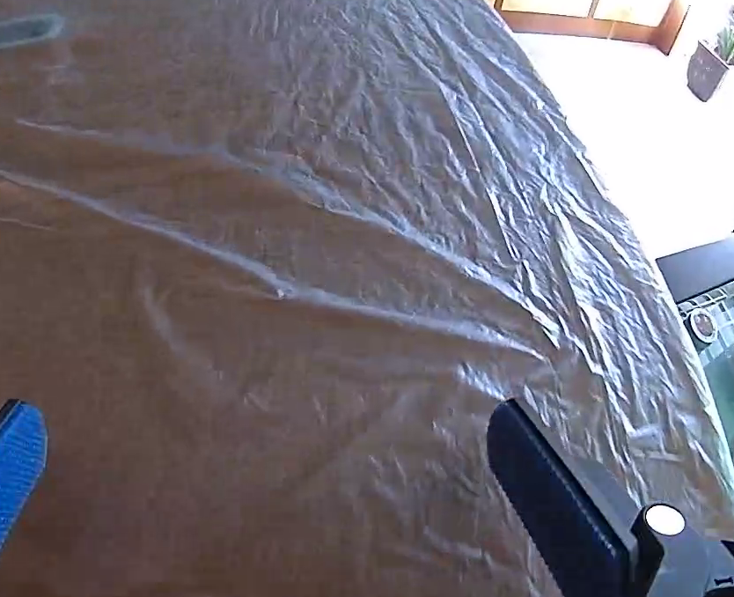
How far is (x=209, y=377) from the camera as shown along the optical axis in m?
0.125

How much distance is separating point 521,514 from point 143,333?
0.099m

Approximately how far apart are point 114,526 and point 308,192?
10.9 centimetres

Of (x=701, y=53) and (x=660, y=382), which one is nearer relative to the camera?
(x=660, y=382)

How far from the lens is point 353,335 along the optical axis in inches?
5.44

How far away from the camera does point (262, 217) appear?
0.154 meters

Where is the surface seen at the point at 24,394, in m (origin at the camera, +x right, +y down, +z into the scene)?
(-0.083, 0.025, 0.113)

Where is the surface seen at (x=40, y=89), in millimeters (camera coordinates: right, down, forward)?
(-125, -81, 171)

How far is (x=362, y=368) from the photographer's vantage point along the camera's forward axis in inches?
5.26

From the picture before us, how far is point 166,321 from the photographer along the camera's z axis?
0.429 ft

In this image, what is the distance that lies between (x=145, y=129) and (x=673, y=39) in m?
2.569

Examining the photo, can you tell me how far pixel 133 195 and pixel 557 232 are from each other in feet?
0.442

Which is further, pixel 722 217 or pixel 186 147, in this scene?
pixel 722 217

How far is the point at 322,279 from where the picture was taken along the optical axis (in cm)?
14.6

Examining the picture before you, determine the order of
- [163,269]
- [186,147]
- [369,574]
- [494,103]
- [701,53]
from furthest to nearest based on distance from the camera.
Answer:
1. [701,53]
2. [494,103]
3. [186,147]
4. [163,269]
5. [369,574]

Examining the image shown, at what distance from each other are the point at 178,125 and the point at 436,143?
9.0cm

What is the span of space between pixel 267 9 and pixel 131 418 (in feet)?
0.627

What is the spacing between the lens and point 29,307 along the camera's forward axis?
0.125 meters

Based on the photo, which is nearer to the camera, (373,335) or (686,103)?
(373,335)

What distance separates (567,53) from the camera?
5.934 ft

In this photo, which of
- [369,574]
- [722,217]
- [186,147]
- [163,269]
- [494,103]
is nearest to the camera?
[369,574]

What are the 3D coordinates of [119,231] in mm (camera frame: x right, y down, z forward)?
(-71, -19, 143)

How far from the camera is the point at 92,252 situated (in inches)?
5.42
